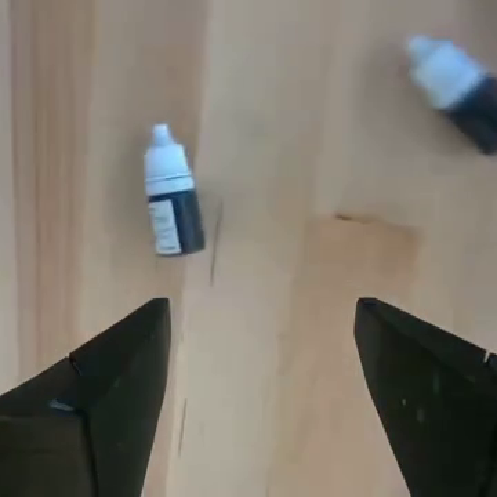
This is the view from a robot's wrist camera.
Input: Suppose the picture is rotated 270 degrees clockwise. Is the white cap at column 447, row 73 then in the top or bottom half?
Output: Top.
Input: Which way should the gripper move sideways to back away from the white cap at column 447, row 73, left or right, from the camera's view?
Output: Left.
Input: With a left-right mirroring error, which side of the gripper would the small red-labelled bottle at column 467, row 94 show up on in the camera image, right or left?
Output: Left.
